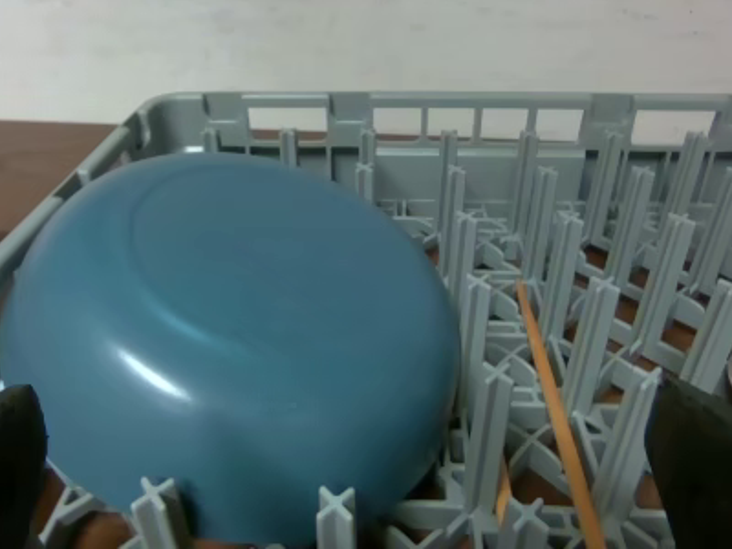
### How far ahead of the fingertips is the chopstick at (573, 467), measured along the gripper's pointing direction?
11.6cm

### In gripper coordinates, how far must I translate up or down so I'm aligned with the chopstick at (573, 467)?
down by 13.4cm

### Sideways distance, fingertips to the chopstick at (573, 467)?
right by 9.8cm

